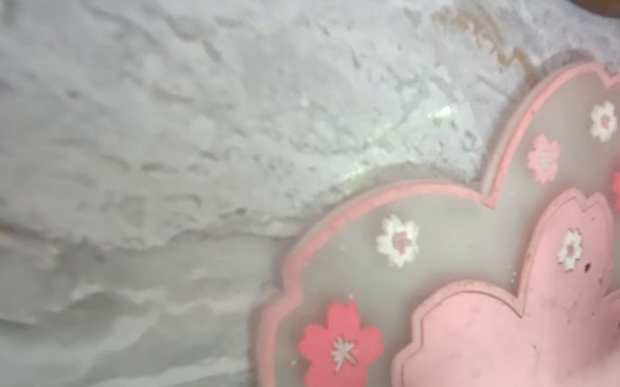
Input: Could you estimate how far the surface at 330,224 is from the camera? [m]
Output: 0.087 meters.
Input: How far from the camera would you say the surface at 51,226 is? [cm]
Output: 7.3 centimeters.
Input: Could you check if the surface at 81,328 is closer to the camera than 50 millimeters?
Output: No.
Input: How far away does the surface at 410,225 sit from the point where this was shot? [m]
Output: 0.092 meters.
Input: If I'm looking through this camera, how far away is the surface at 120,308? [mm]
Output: 77 millimeters.
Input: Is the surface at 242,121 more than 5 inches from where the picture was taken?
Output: No.
